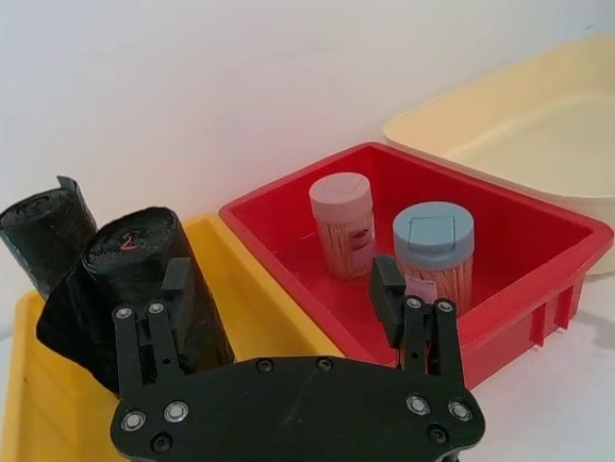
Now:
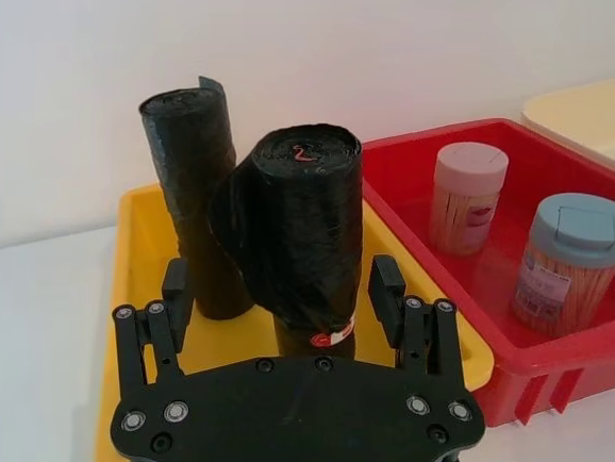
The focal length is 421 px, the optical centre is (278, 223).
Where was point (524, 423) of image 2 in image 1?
hidden
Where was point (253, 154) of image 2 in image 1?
[83, 255]
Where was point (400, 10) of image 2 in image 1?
[253, 67]
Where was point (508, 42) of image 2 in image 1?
[358, 74]
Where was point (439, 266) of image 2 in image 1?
[315, 302]
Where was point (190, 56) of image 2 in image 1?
[61, 150]
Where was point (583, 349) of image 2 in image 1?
hidden
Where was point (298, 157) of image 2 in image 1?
[124, 246]
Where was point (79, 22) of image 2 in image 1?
out of view
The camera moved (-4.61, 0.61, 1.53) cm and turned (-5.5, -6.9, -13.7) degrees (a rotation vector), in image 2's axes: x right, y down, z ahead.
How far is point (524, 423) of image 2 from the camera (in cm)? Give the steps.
In image 1: hidden, so can't triangulate
Depth ~ 22.1 cm
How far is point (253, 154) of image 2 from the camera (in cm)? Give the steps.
In image 1: (83, 255)
Lens distortion: small
Without the rotation = (83, 255) rotated by (5.5, 6.9, 13.7) degrees = (144, 175)
Shift in x = 144 - 253 = -109 px
Pixels from centre = 144 - 278 = -134 px
Depth = (focal length * move right - pixels from centre * move ahead) / shift = (421 * (-4.61) - (-134) * 1.53) / (-109) = (-1940.81 - (-205.02)) / (-109) = -1735.79 / (-109) = 15.9 cm
